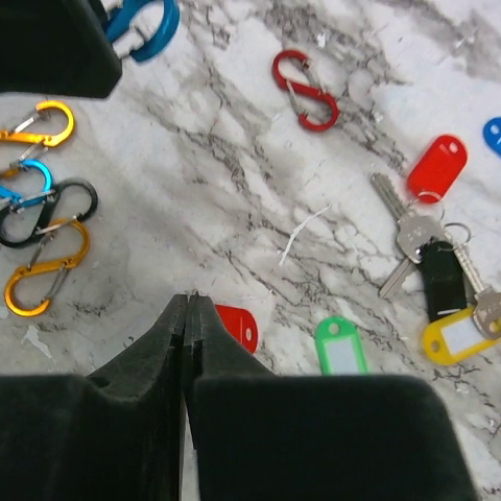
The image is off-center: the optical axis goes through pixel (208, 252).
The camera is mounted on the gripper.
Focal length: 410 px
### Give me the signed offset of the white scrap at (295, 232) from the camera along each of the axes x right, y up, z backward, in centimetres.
(4.5, 1.1, -21.4)

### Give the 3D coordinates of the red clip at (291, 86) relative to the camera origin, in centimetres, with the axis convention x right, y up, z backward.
(4.5, 9.1, -22.3)

